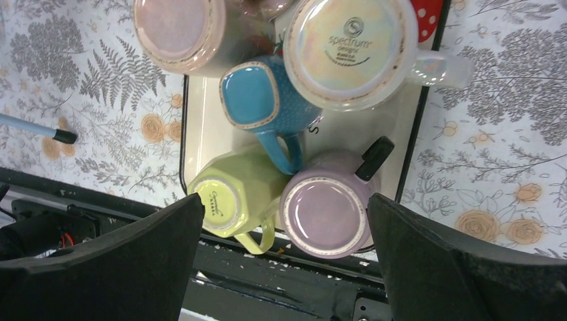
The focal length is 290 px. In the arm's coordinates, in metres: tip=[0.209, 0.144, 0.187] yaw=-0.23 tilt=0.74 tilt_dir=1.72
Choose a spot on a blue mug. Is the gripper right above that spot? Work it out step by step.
Blue mug: pixel (268, 110)
Where the gripper would land: (330, 157)
Gap right in the image ~ -0.039 m
Gap up in the image ~ 0.044 m
Image right, in the arm's axes = (cos(yaw), sin(yaw)) = (cos(-0.23), sin(-0.23)) = (0.974, -0.228)
Image up, in the arm's axes = (-sin(yaw), cos(yaw)) = (0.228, 0.974)
Move = gap right * image right + gap up * image up = -0.039 * (0.974, -0.228) + 0.044 * (0.228, 0.974) = (-0.028, 0.052) m
Goal = tip + move = (0.209, 0.144) + (-0.028, 0.052) = (0.181, 0.196) m
Length of the move = sqrt((-0.028)**2 + 0.052**2) = 0.059 m
Lined up (within 0.02 m)? 0.059 >= 0.02, so no
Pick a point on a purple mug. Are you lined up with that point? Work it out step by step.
Purple mug: pixel (327, 193)
Where the gripper would land: (330, 157)
Gap right in the image ~ 0.005 m
Gap up in the image ~ -0.025 m
Image right, in the arm's axes = (cos(yaw), sin(yaw)) = (cos(-0.23), sin(-0.23)) = (0.974, -0.228)
Image up, in the arm's axes = (-sin(yaw), cos(yaw)) = (0.228, 0.974)
Move = gap right * image right + gap up * image up = 0.005 * (0.974, -0.228) + (-0.025) * (0.228, 0.974) = (-0.001, -0.025) m
Goal = tip + move = (0.209, 0.144) + (-0.001, -0.025) = (0.208, 0.119) m
Length of the move = sqrt((-0.001)**2 + (-0.025)**2) = 0.025 m
Lined up (within 0.02 m)? 0.025 >= 0.02, so no
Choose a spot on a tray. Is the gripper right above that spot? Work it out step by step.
Tray: pixel (347, 130)
Where the gripper would land: (330, 157)
Gap right in the image ~ 0.008 m
Gap up in the image ~ 0.020 m
Image right, in the arm's axes = (cos(yaw), sin(yaw)) = (cos(-0.23), sin(-0.23)) = (0.974, -0.228)
Image up, in the arm's axes = (-sin(yaw), cos(yaw)) = (0.228, 0.974)
Move = gap right * image right + gap up * image up = 0.008 * (0.974, -0.228) + 0.020 * (0.228, 0.974) = (0.012, 0.018) m
Goal = tip + move = (0.209, 0.144) + (0.012, 0.018) = (0.221, 0.162) m
Length of the move = sqrt(0.012**2 + 0.018**2) = 0.022 m
Lined up (within 0.02 m)? 0.022 >= 0.02, so no
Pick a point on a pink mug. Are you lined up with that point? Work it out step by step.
Pink mug: pixel (199, 35)
Where the gripper would land: (330, 157)
Gap right in the image ~ -0.088 m
Gap up in the image ~ 0.101 m
Image right, in the arm's axes = (cos(yaw), sin(yaw)) = (cos(-0.23), sin(-0.23)) = (0.974, -0.228)
Image up, in the arm's axes = (-sin(yaw), cos(yaw)) = (0.228, 0.974)
Move = gap right * image right + gap up * image up = -0.088 * (0.974, -0.228) + 0.101 * (0.228, 0.974) = (-0.063, 0.118) m
Goal = tip + move = (0.209, 0.144) + (-0.063, 0.118) = (0.146, 0.262) m
Length of the move = sqrt((-0.063)**2 + 0.118**2) = 0.134 m
Lined up (within 0.02 m)? 0.134 >= 0.02, so no
